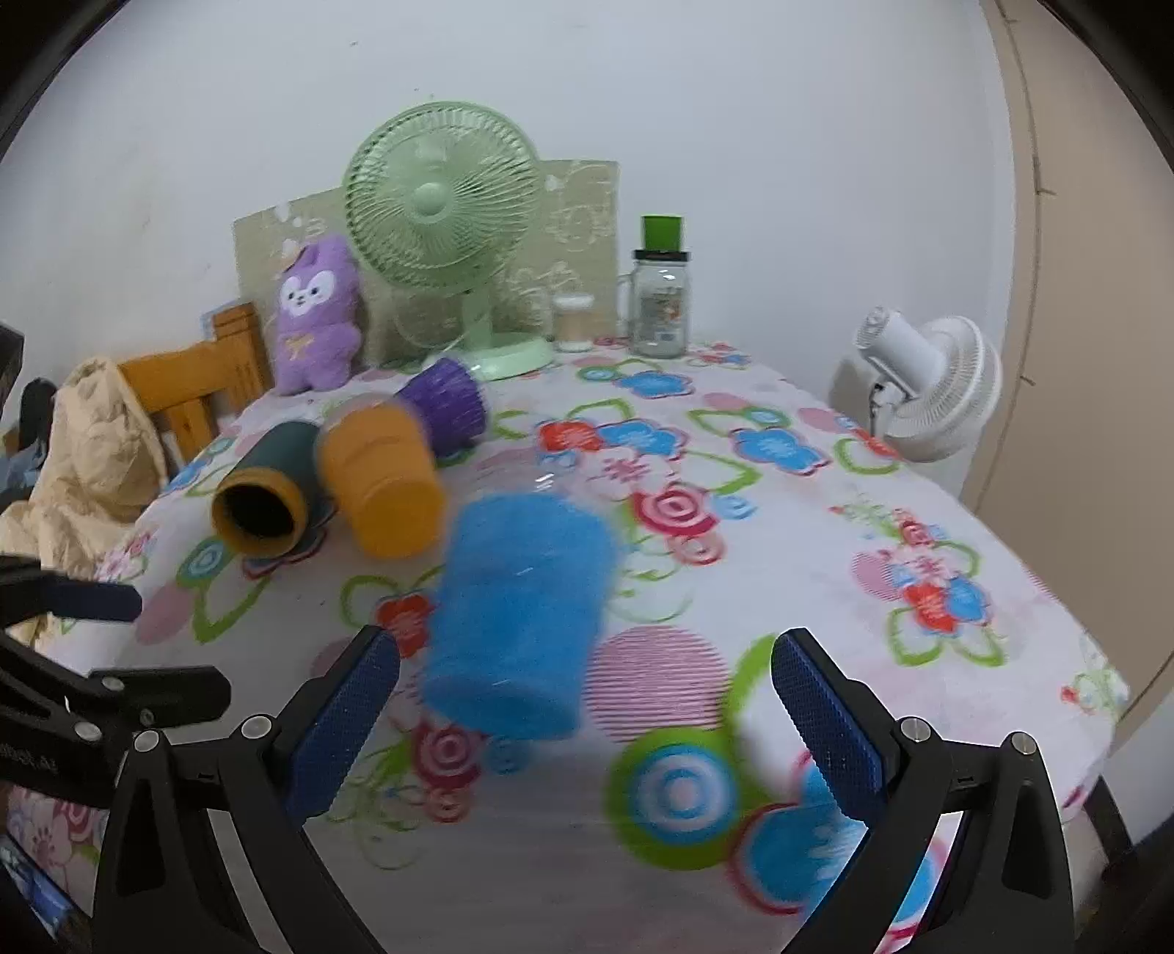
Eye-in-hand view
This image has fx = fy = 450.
- Using only one horizontal arrow key, which one, right or left, walks a crosshair from the blue cup at pixel (522,610) onto the white fan at pixel (932,382)?
- right
- Would the white fan at pixel (932,382) have a smaller row number than the blue cup at pixel (522,610) in an image array where row 0 is the top?
- yes
- A helper must lay a rope straight from the camera to one object. Which requires the longest rope, the white fan at pixel (932,382) or the blue cup at pixel (522,610)?
- the white fan
- Judging sizes from this photo as if everything were the same distance away, would you underestimate or overestimate the size of the blue cup at pixel (522,610) relative to the white fan at pixel (932,382)?
- overestimate
- Put a dot at the midpoint of the blue cup at pixel (522,610) and the white fan at pixel (932,382): is the blue cup at pixel (522,610) to the dot's left or right?
- left
